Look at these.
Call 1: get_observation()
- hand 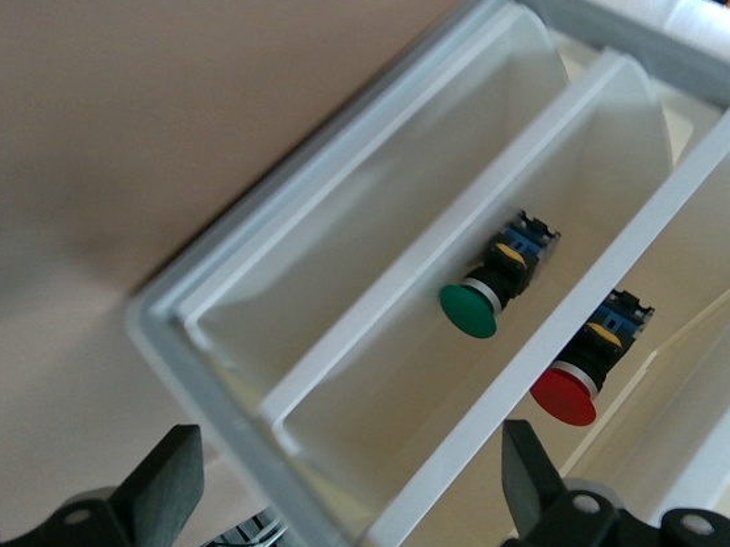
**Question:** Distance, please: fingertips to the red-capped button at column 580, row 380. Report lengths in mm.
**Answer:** It's 141 mm.

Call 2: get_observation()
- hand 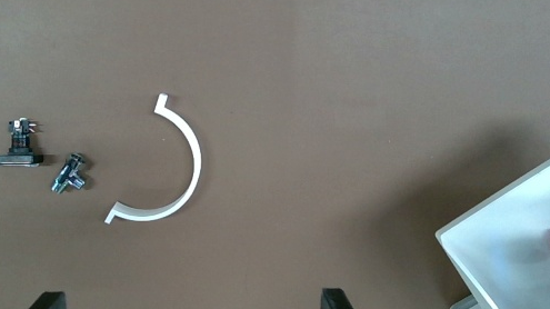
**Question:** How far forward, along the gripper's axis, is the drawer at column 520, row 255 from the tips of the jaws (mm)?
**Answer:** 277 mm.

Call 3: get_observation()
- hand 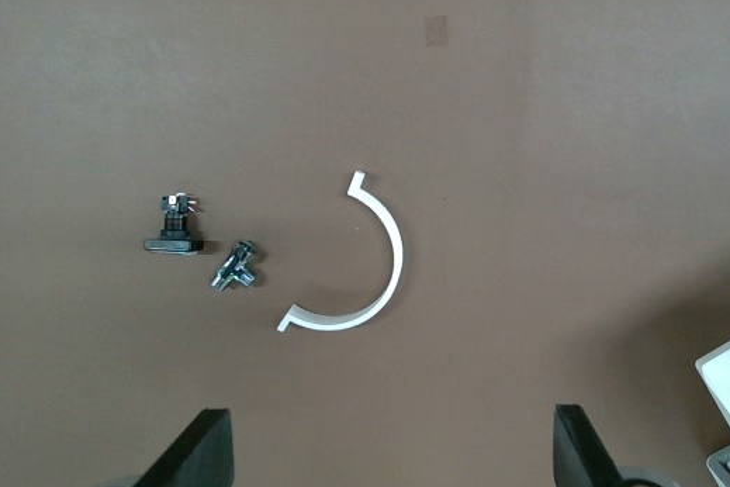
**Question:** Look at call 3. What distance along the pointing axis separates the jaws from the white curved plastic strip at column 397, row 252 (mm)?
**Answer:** 425 mm or so.

